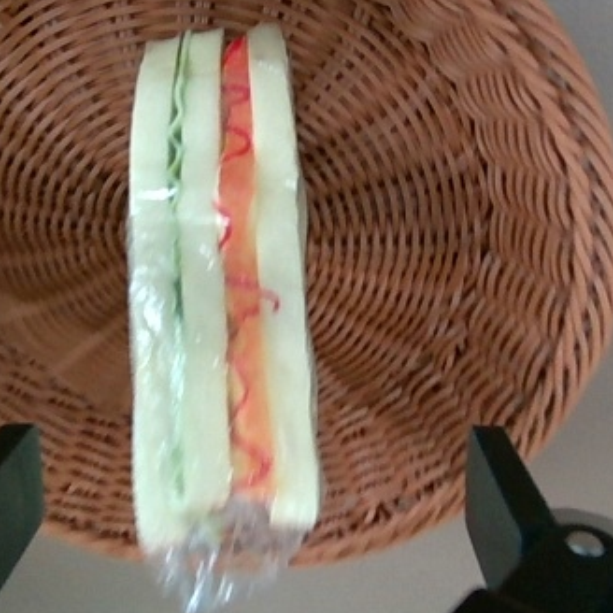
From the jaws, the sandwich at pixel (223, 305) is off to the left as seen in the photo.
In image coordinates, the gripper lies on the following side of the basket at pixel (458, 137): left.
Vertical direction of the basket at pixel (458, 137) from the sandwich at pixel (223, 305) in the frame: up
